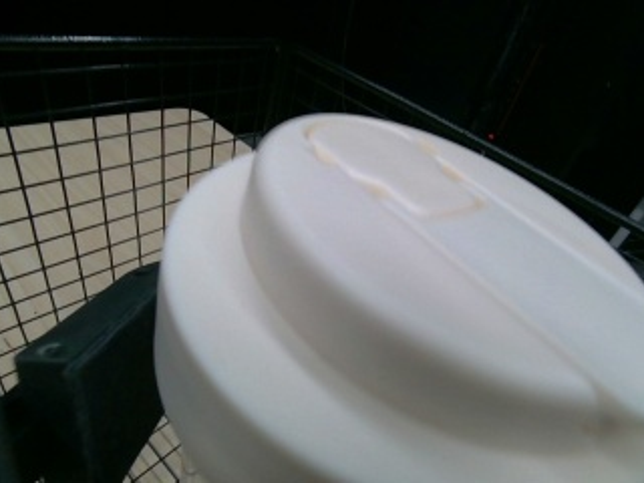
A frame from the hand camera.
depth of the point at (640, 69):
46 in
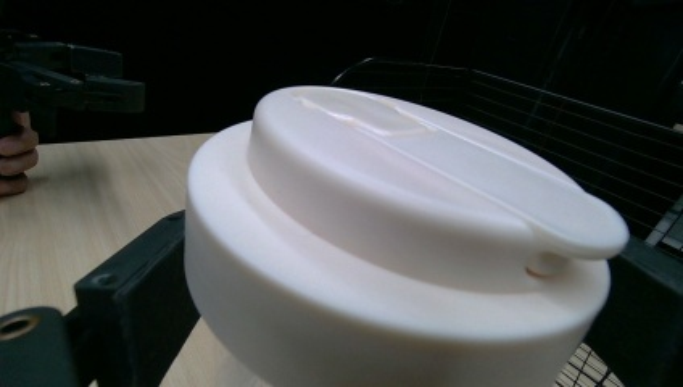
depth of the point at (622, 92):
52 in
